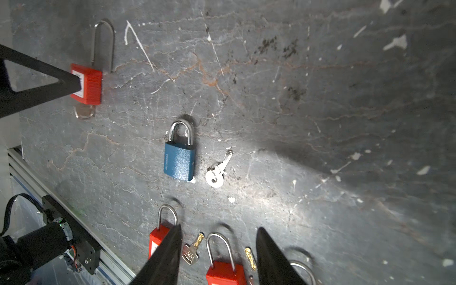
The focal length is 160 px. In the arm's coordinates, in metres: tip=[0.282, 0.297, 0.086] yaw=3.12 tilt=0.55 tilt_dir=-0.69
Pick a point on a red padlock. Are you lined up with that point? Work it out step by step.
Red padlock: pixel (224, 273)
Going straight down, the gripper lands at: (248, 186)
Gap right in the picture ~ -0.021 m
Gap up in the picture ~ -0.091 m
Picture right, in the arm's axes = (cos(yaw), sin(yaw)) = (cos(3.12), sin(3.12)) = (-1.000, 0.022)
Picture up, in the arm's axes = (-sin(yaw), cos(yaw)) = (-0.022, -1.000)
Move = gap right * picture right + gap up * picture up = -0.021 * (-1.000, 0.022) + (-0.091) * (-0.022, -1.000) = (0.023, 0.091) m
Goal = tip + move = (0.282, 0.297) + (0.023, 0.091) = (0.305, 0.388) m
Length of the move = sqrt(0.023**2 + 0.091**2) = 0.094 m
Lined up (within 0.02 m)? 0.094 >= 0.02, so no
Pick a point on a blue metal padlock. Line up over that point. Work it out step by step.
Blue metal padlock: pixel (179, 152)
Going straight down, the gripper lands at: (248, 186)
Gap right in the picture ~ -0.073 m
Gap up in the picture ~ 0.028 m
Picture right, in the arm's axes = (cos(yaw), sin(yaw)) = (cos(3.12), sin(3.12)) = (-1.000, 0.022)
Picture up, in the arm's axes = (-sin(yaw), cos(yaw)) = (-0.022, -1.000)
Move = gap right * picture right + gap up * picture up = -0.073 * (-1.000, 0.022) + 0.028 * (-0.022, -1.000) = (0.072, -0.030) m
Goal = tip + move = (0.282, 0.297) + (0.072, -0.030) = (0.354, 0.267) m
Length of the move = sqrt(0.072**2 + (-0.030)**2) = 0.078 m
Already lined up (within 0.02 m)? 0.078 >= 0.02, so no
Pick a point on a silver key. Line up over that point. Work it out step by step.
Silver key: pixel (190, 256)
Going straight down, the gripper lands at: (248, 186)
Gap right in the picture ~ -0.073 m
Gap up in the picture ~ -0.102 m
Picture right, in the arm's axes = (cos(yaw), sin(yaw)) = (cos(3.12), sin(3.12)) = (-1.000, 0.022)
Picture up, in the arm's axes = (-sin(yaw), cos(yaw)) = (-0.022, -1.000)
Move = gap right * picture right + gap up * picture up = -0.073 * (-1.000, 0.022) + (-0.102) * (-0.022, -1.000) = (0.075, 0.100) m
Goal = tip + move = (0.282, 0.297) + (0.075, 0.100) = (0.357, 0.397) m
Length of the move = sqrt(0.075**2 + 0.100**2) = 0.125 m
Already lined up (within 0.02 m)? 0.125 >= 0.02, so no
